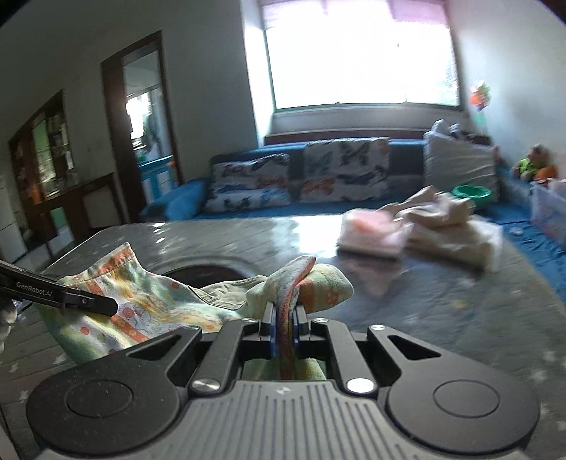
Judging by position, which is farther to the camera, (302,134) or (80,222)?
(80,222)

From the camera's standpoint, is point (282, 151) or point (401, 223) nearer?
point (401, 223)

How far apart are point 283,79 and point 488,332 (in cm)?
288.7

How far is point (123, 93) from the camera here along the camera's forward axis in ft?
7.197

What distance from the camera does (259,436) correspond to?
4.0 centimetres

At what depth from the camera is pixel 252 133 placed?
201.7cm

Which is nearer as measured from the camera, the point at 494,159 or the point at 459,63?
the point at 494,159

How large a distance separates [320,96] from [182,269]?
8.523ft

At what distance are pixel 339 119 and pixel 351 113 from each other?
136 millimetres

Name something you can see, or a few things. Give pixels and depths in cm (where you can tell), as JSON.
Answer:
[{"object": "garment", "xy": [142, 304]}, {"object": "mat", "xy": [425, 318], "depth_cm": 28.6}, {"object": "blue sofa", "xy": [198, 198], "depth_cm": 185.7}]

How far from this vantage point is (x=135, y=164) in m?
2.549

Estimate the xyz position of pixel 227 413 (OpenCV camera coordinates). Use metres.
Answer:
(-0.011, 0.035, 0.046)

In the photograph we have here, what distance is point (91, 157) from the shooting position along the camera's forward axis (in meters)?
2.346

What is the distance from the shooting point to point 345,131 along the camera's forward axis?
2089 mm

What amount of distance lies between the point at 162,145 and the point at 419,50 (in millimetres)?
4017

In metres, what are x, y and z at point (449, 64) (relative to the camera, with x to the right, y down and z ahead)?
(1.809, -1.963, 1.907)

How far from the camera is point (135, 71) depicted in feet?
8.806

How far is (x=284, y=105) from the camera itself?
8.321 feet
